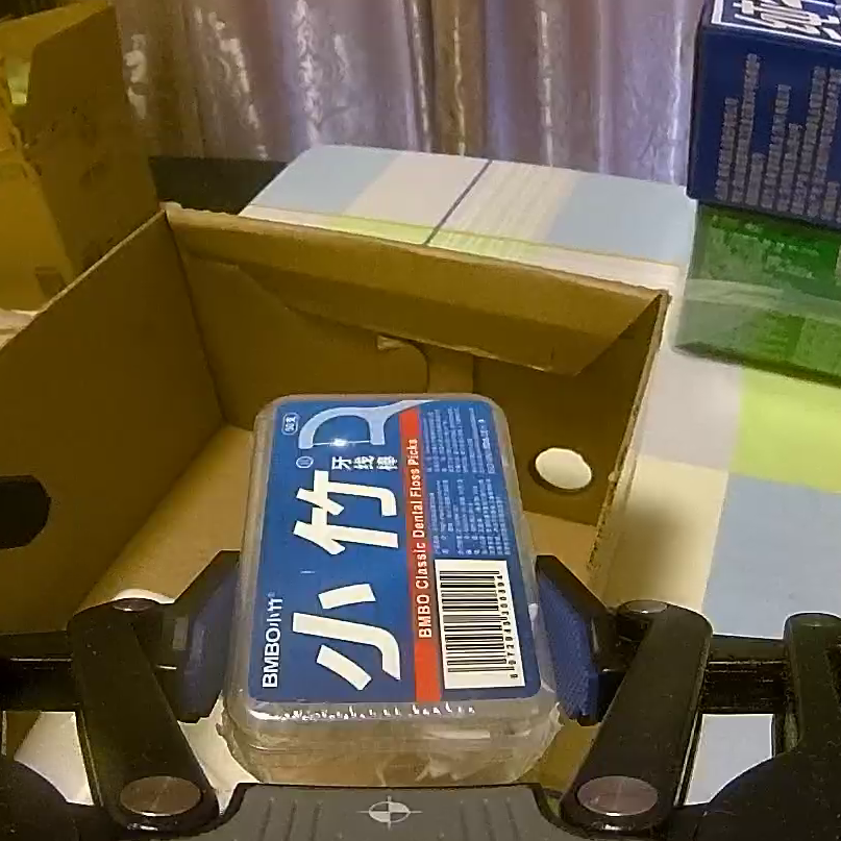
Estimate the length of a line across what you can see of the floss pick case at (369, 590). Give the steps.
True span ≈ 4.8 cm
Edges: (239, 591), (540, 589)
Span in the image = sqrt((540 - 239)^2 + (591 - 589)^2) = 301 px
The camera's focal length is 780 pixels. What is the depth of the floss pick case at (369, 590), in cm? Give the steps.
Depth = focal length * true span / span in the image = 780 * 4.8 / 301 = 12.4 cm
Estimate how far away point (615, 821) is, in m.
0.055
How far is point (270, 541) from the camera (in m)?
0.129
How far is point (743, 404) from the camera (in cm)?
38.6
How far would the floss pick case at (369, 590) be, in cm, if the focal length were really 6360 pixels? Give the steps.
Depth = focal length * true span / span in the image = 6360 * 4.8 / 301 = 101.4 cm
